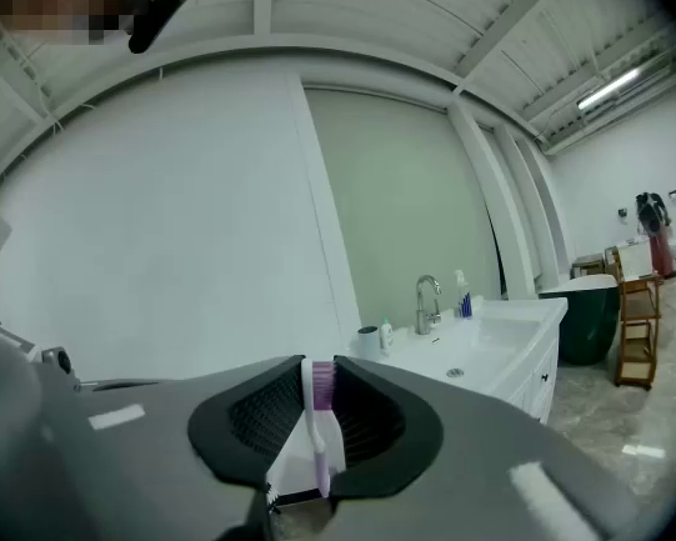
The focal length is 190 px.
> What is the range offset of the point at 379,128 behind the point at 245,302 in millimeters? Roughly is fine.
575 mm.
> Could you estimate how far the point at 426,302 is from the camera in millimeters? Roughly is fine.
1147 mm.
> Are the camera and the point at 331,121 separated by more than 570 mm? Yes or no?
Yes.
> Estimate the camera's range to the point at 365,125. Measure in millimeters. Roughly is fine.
1220 mm.
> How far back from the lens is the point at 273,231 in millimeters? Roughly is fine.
751 mm.
